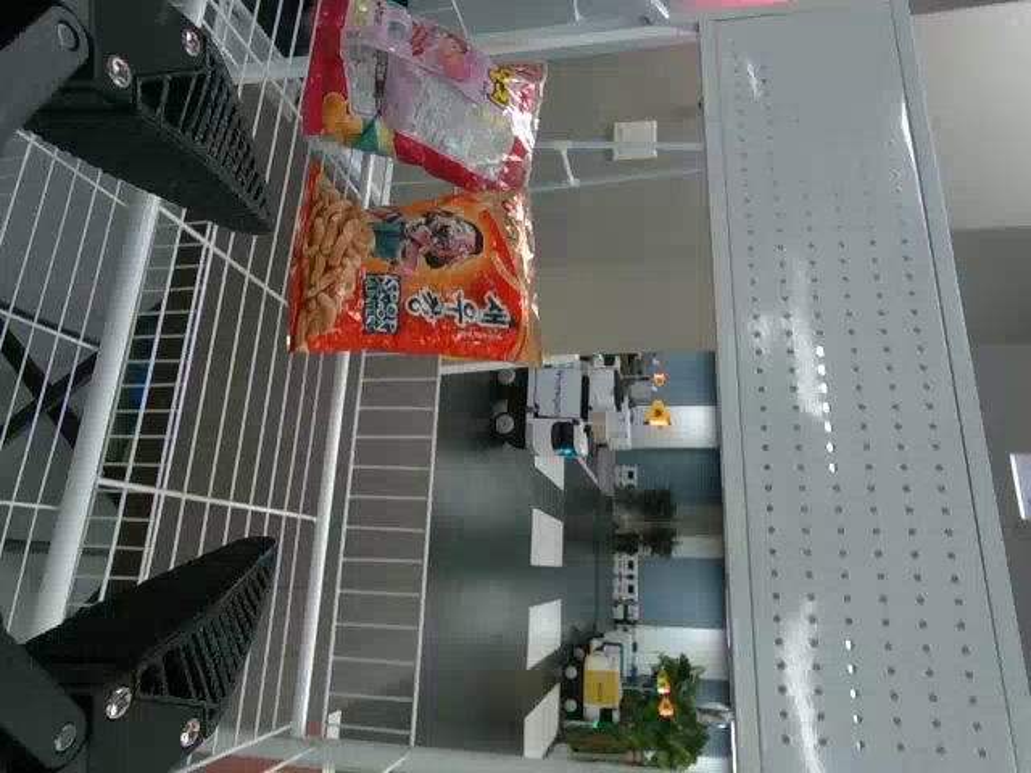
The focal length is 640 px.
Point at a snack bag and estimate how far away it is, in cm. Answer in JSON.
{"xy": [424, 277], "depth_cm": 54.3}
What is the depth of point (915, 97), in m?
0.569
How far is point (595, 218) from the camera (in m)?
1.734
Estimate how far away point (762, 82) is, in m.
0.599
